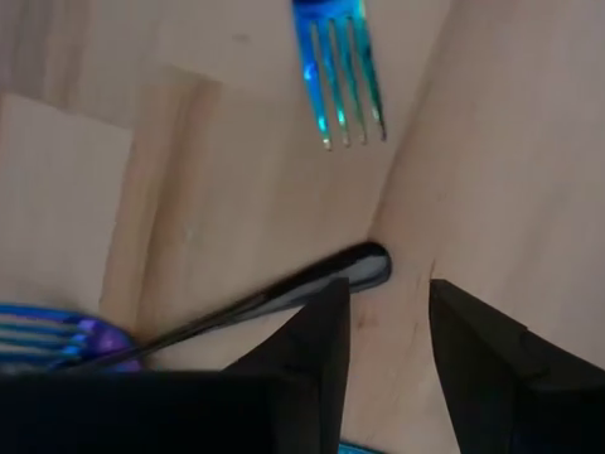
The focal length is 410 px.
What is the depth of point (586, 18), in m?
0.157
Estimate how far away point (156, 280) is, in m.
0.157
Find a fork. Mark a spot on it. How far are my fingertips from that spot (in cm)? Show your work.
Where the fingertips would meet: pixel (399, 302), depth ≈ 11.0 cm
Fork: pixel (324, 33), depth ≈ 14.2 cm
Ahead = object depth − fingertip depth = 14.2 − 11.0 = 3.2 cm
Right of the fingertips ≈ -2.3 cm
Down from the fingertips ≈ -8.8 cm
Total distance = √(ahead² + right² + down²) = √(3.2² + (-2.3)² + (-8.8)²) = 9.6 cm
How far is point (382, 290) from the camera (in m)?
0.171
